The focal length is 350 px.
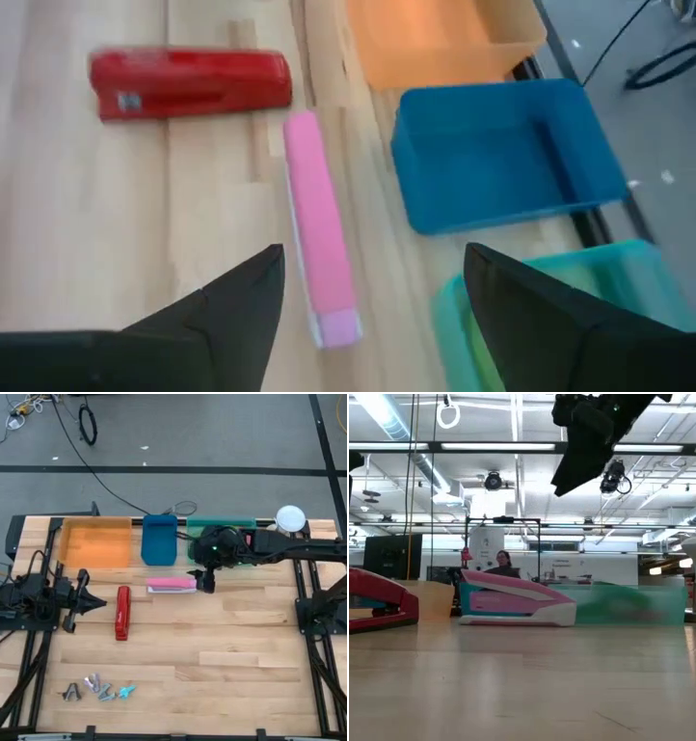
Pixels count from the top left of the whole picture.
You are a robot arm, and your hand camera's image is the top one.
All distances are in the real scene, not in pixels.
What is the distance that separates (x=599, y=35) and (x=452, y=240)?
1960 millimetres

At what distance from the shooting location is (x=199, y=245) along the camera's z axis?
1.002ft

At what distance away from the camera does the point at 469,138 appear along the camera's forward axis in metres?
0.375

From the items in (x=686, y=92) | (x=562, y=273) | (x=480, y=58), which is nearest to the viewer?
(x=562, y=273)

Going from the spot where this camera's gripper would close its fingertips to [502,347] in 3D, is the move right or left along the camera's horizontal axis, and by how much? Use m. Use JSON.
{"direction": "right", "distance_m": 0.028}

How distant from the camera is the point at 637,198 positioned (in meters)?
1.374

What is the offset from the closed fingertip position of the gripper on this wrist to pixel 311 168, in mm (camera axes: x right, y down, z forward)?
(-37, -41, 159)

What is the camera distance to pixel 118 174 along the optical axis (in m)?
0.318

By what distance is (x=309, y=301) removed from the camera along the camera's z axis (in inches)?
10.98

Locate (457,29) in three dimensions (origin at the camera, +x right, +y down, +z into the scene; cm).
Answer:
(13.9, -20.8, 43.3)

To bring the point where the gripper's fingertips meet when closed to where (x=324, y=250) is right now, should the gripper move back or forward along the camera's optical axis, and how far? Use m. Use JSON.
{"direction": "forward", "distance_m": 0.149}

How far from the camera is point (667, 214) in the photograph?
1364mm

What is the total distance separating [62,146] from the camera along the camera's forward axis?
320mm

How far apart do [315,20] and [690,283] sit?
1629 millimetres

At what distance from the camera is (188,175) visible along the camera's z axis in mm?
326

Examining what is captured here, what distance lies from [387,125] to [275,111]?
0.117 meters

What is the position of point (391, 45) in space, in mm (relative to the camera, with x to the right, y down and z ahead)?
(54, -179, 411)

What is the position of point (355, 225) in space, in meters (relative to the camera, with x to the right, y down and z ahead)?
(0.010, 0.025, 0.331)

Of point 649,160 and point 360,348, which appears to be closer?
point 360,348

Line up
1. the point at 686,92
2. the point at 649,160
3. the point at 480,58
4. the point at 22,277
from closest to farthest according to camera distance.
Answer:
the point at 22,277 → the point at 480,58 → the point at 649,160 → the point at 686,92

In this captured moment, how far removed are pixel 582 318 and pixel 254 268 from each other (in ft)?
0.224

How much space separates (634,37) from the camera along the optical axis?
172.3 cm

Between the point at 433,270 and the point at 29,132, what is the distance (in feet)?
1.287

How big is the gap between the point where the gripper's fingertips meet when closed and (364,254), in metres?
0.215

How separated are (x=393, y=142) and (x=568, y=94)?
0.177 m

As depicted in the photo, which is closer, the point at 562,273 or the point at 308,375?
the point at 308,375

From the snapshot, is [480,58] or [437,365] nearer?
[437,365]
